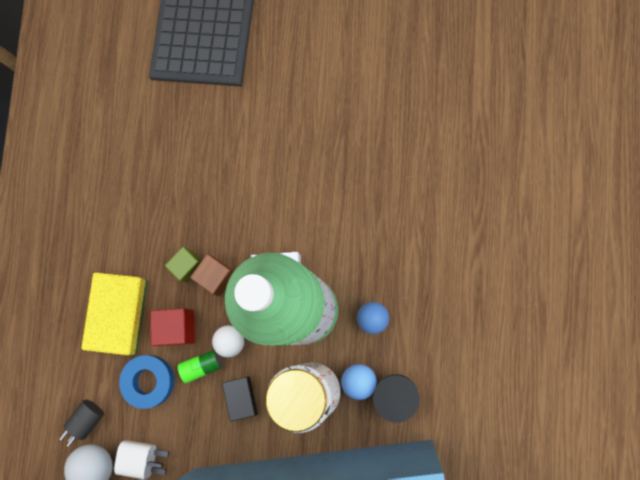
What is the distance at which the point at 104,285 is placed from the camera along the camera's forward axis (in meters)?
0.88

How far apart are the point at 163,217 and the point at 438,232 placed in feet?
1.20

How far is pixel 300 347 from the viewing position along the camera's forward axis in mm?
869

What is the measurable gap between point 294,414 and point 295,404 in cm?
1.0

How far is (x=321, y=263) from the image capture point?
0.88m

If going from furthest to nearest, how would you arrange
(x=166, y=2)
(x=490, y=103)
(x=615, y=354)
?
(x=166, y=2), (x=490, y=103), (x=615, y=354)

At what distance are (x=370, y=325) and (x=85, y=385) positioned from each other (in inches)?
15.18

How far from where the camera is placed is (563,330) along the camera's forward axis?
835 mm

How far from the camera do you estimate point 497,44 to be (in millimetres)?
898

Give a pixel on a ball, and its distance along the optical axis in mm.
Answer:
[358,381], 812 mm

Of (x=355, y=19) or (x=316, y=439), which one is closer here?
(x=316, y=439)

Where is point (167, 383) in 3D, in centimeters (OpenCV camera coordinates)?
(-19.3, 18.2, 86.3)

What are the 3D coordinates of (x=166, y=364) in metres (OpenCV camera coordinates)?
(-0.197, 0.160, 0.875)

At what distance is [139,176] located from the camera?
0.93m

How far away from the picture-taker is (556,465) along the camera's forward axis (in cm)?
81.3

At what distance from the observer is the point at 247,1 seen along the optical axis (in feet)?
3.06

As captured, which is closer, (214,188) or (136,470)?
(136,470)

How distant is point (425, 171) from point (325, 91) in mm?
174
